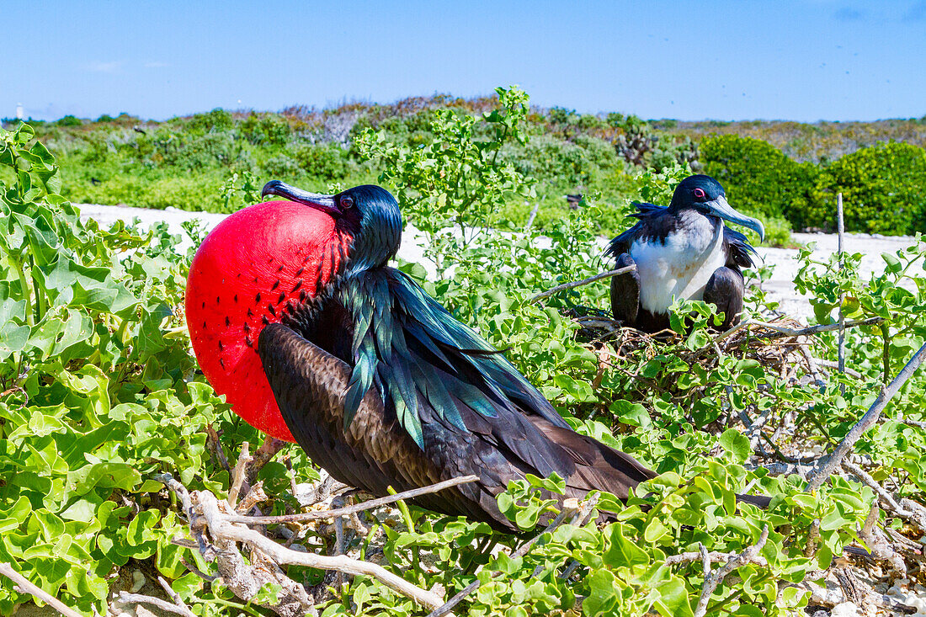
Comparing how far the bare branch near (354, 507) and the bird perched on nest near (371, 361) are from the camera, the nearer is the bare branch.
Judging from the image, the bare branch near (354, 507) is about 24.6 centimeters long.
The Euclidean distance from the dry twig near (272, 555) to the bare branch near (354, 507) measures 9.0 centimeters.
The dry twig near (272, 555) is at a depth of 106.5 centimeters.
